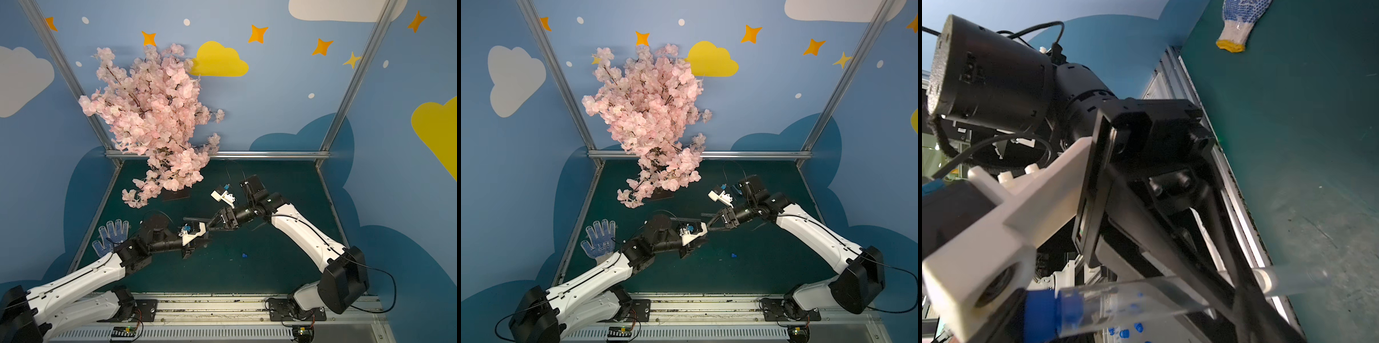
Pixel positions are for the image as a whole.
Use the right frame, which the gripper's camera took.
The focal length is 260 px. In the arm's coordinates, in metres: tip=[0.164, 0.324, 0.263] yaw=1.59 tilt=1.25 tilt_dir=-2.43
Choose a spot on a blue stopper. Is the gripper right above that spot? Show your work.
Blue stopper: at (1045, 317)
Where the gripper would land: (1152, 303)
Gap right in the image ≈ -0.012 m
Gap up in the image ≈ -0.004 m
Image right, in the arm's axes = (cos(yaw), sin(yaw)) = (cos(1.59), sin(1.59)) = (-0.019, 1.000)
Image up, in the arm's axes = (-sin(yaw), cos(yaw)) = (-1.000, -0.019)
Move = gap right · image right + gap up · image up = -0.012 · (-0.019, 1.000) + (-0.004) · (-1.000, -0.019) = (0.004, -0.012) m
Target = tip + move = (0.164, 0.324) + (0.004, -0.012) = (0.168, 0.312) m
Length of the move = √(0.004² + (-0.012)²) = 0.013 m
Lined up (within 0.02 m)? 0.013 < 0.02, so yes
